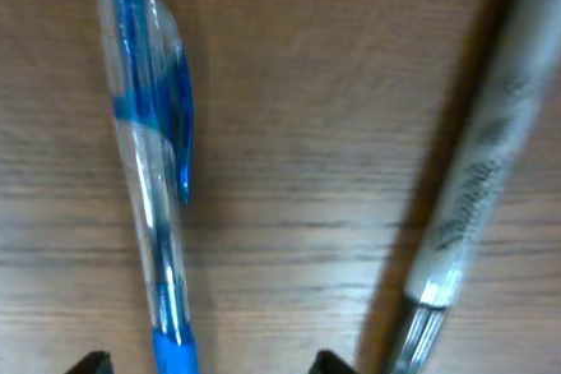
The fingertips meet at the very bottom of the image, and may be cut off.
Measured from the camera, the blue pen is 7.9 centimeters away.
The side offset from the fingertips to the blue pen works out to 1.3 centimeters left.
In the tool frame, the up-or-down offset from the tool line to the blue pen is 6.6 centimeters up.
